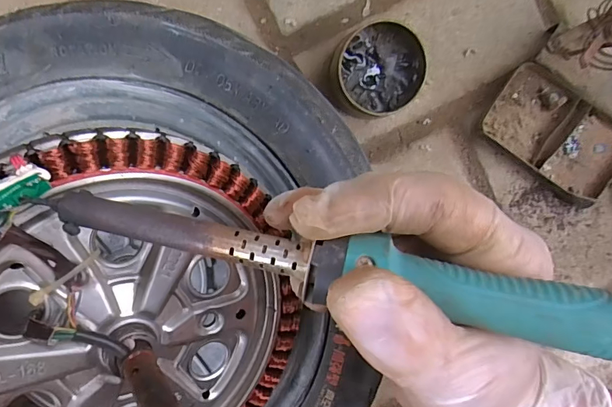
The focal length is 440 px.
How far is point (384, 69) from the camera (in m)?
0.316
